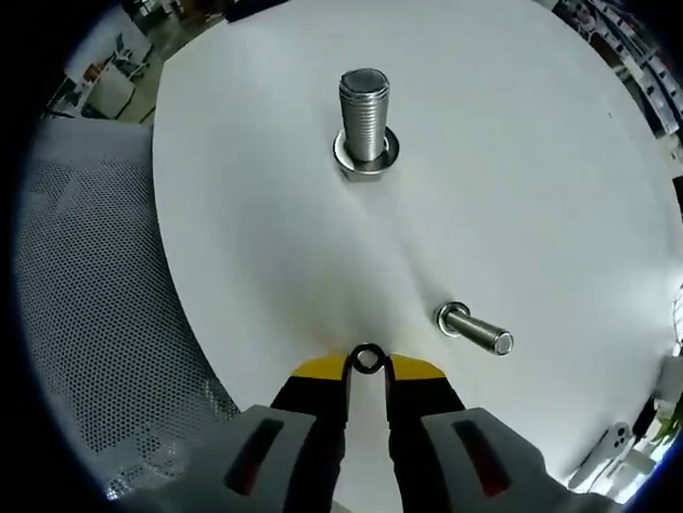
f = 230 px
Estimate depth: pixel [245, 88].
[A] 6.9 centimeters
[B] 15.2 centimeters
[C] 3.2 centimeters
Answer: [B] 15.2 centimeters
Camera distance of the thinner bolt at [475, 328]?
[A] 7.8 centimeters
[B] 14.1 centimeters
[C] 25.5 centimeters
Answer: [A] 7.8 centimeters
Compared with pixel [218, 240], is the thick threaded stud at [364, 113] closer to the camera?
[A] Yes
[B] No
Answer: [A] Yes
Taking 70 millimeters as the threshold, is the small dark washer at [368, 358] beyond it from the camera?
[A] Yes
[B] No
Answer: [A] Yes
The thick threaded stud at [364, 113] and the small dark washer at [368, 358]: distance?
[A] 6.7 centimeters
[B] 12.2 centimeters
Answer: [B] 12.2 centimeters
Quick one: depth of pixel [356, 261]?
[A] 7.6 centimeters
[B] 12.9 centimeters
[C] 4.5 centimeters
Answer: [B] 12.9 centimeters
